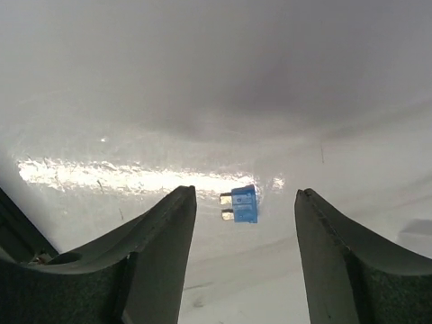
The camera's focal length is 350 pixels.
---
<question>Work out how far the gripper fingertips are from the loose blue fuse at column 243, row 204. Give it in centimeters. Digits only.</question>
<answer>4.1</answer>
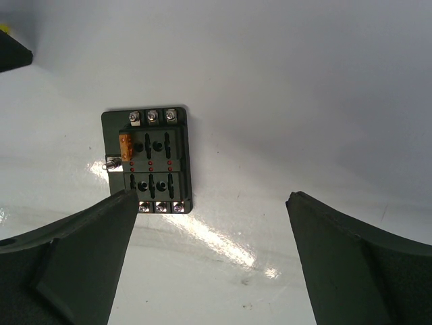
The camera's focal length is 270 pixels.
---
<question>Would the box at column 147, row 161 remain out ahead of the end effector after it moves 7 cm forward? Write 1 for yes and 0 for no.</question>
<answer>0</answer>
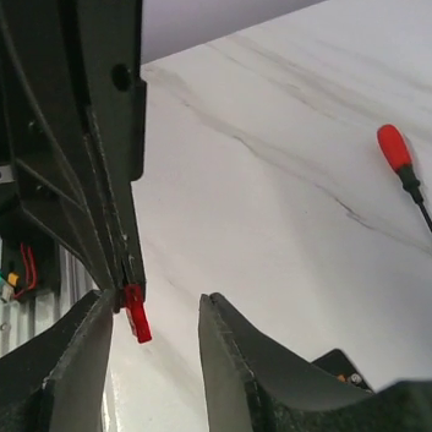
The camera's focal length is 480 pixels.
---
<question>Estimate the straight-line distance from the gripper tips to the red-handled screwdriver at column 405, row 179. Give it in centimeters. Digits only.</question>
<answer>40.5</answer>
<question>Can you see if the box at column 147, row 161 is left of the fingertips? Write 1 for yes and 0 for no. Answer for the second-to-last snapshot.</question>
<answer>1</answer>
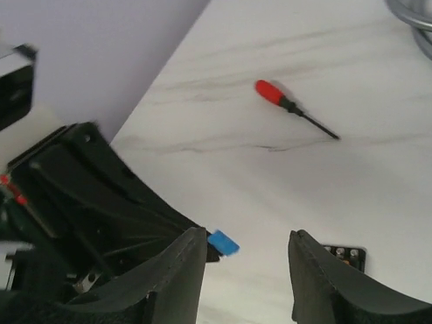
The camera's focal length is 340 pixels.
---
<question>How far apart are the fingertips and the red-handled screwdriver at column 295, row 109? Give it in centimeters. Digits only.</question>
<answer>34.8</answer>
